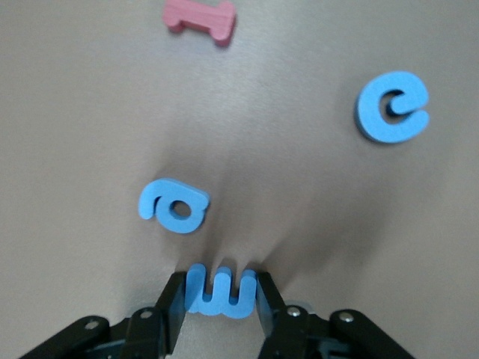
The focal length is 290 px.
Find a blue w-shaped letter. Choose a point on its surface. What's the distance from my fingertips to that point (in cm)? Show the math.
Where the fingertips would meet: pixel (222, 286), depth: about 16.4 cm
Blue w-shaped letter: pixel (221, 292), depth: about 14.9 cm
Forward = object depth - fingertip depth = 14.9 - 16.4 = -1.5 cm
Right of the fingertips: about 0.1 cm
Down from the fingertips: about -0.2 cm
Total distance = sqrt(forward^2 + right^2 + down^2) = sqrt((-1.5)^2 + 0.1^2 + (-0.2)^2) = 1.5 cm
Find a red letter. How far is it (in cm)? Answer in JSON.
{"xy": [200, 19], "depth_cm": 13.2}
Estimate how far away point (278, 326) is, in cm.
10.3
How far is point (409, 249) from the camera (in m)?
0.147
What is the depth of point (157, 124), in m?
0.147
